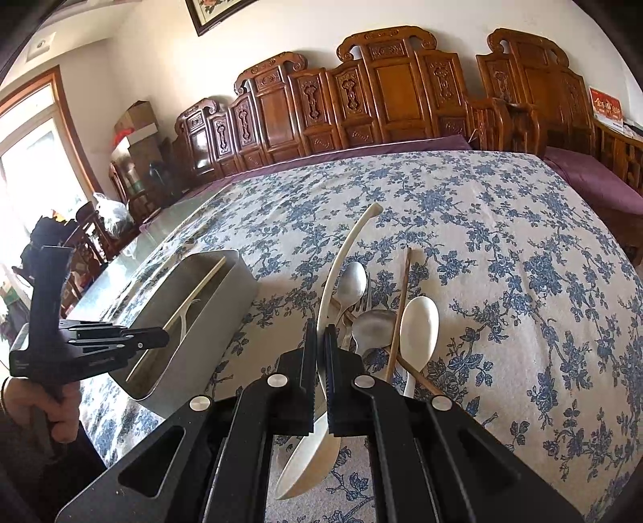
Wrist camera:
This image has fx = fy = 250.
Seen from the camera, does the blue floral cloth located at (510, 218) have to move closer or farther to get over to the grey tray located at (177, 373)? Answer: Closer.
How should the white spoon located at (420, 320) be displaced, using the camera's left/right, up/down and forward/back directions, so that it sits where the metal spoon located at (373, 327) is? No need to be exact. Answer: Left: 0.04 metres, down: 0.01 metres, forward: 0.02 metres.
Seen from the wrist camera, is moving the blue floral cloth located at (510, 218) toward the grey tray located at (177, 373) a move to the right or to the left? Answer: Left.
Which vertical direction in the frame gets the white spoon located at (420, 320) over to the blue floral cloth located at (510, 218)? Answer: Up.
